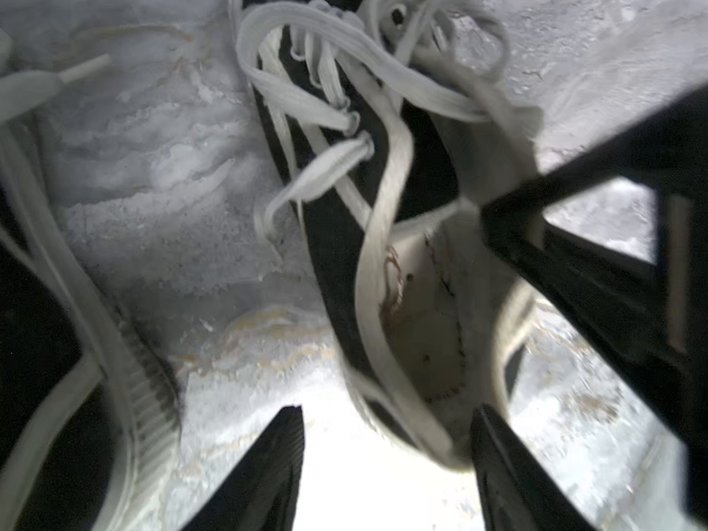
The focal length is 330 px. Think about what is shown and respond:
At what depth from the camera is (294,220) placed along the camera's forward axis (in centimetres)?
16.3

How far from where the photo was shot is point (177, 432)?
0.517 feet

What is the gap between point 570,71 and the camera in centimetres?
18.1

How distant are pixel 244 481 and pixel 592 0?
288mm

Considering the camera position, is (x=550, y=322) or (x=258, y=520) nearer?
(x=258, y=520)

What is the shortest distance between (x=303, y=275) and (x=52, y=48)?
0.469 feet

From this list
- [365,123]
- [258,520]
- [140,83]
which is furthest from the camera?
[140,83]

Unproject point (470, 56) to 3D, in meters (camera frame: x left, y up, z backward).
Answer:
(-0.067, 0.113, -0.174)

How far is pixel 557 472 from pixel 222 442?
0.175 metres

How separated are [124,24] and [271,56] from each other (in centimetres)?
8.3

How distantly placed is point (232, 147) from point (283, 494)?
13.5 cm

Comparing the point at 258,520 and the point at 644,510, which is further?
the point at 644,510

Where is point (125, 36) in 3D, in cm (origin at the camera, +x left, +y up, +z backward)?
(10.4, 9.9, -15.5)

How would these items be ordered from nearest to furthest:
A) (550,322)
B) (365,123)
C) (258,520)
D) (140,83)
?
(258,520) < (365,123) < (140,83) < (550,322)

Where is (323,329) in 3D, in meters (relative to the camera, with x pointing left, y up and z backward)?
(0.014, -0.028, -0.164)

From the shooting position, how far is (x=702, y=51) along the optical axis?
0.194 metres

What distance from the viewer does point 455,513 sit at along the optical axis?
17.1 cm

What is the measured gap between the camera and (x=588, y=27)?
0.601 ft

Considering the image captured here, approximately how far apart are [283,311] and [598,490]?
200mm

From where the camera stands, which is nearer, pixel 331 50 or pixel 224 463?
pixel 331 50

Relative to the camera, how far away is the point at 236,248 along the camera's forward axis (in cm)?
16.0

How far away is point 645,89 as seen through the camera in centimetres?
18.7

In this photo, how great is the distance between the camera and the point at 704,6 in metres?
0.195
